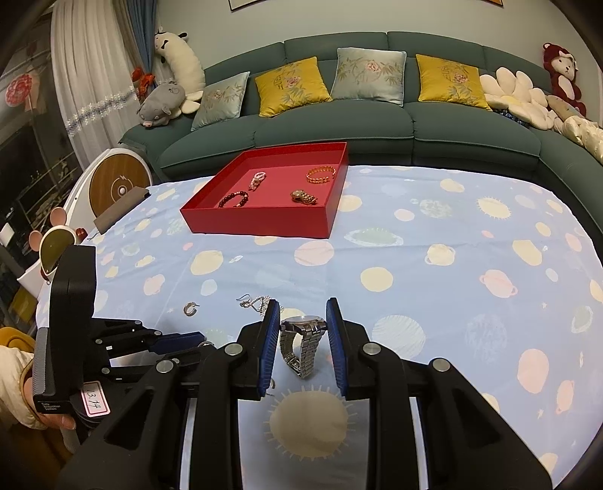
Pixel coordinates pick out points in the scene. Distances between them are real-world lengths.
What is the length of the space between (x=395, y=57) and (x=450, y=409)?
1474 mm

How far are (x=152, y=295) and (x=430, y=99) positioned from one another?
1376mm

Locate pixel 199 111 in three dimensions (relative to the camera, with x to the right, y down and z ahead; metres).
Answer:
(-0.711, -0.924, 1.311)

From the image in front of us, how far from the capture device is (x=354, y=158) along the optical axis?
931 millimetres

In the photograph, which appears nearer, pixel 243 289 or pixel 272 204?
pixel 243 289

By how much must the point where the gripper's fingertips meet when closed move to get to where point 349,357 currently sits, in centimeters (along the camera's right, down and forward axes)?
(1.6, 0.3, -5.6)

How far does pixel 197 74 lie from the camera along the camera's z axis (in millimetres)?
1397

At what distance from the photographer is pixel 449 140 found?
2.352 ft

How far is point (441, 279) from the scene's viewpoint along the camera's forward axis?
213 mm

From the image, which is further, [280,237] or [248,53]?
[248,53]

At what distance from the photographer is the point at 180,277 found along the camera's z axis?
29.0 centimetres

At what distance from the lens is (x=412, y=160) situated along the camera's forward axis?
892 mm

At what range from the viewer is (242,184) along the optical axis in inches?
18.51

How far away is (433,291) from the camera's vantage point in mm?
204

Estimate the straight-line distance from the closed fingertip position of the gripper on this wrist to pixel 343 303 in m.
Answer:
0.101

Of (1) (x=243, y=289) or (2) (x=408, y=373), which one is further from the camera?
(1) (x=243, y=289)

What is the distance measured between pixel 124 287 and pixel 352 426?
1.225ft

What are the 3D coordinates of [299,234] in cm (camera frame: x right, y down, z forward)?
(-0.3, -1.3, 30.3)

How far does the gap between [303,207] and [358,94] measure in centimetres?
113.8

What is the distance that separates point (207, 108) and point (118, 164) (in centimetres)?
68.8

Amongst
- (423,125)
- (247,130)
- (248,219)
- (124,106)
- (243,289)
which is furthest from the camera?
(124,106)

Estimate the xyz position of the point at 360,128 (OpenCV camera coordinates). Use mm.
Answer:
(235, -466, 831)

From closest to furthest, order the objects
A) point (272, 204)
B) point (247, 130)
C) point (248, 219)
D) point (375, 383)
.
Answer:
point (375, 383)
point (248, 219)
point (272, 204)
point (247, 130)

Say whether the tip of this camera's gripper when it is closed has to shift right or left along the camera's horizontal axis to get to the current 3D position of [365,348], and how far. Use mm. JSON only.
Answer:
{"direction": "right", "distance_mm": 22}

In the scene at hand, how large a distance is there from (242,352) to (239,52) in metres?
2.034

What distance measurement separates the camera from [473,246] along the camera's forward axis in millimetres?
233

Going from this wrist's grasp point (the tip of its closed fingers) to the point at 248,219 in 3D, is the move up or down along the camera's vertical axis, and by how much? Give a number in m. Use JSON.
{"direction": "up", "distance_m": 0.071}
